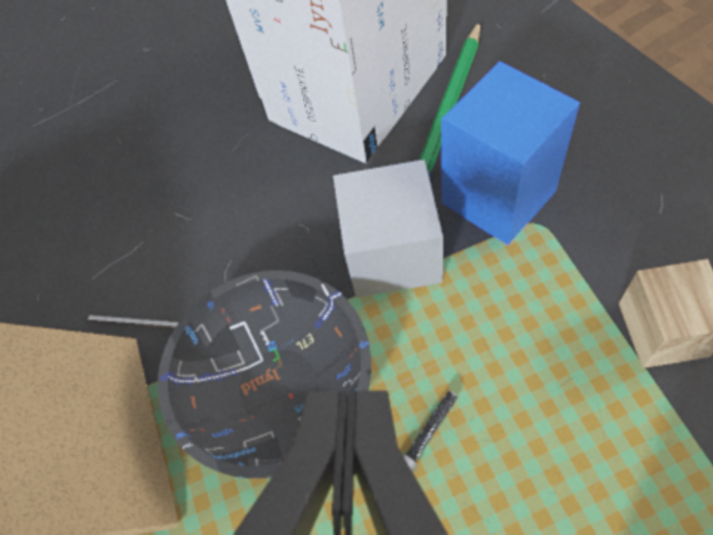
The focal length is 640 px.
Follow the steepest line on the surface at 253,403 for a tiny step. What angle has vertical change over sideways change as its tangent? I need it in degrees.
0
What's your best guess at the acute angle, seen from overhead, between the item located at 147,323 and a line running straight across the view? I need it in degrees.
8
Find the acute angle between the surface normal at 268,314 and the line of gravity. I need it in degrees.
41
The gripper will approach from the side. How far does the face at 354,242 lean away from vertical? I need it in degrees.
90
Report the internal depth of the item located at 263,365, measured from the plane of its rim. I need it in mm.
27
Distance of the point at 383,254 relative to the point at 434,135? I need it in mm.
96
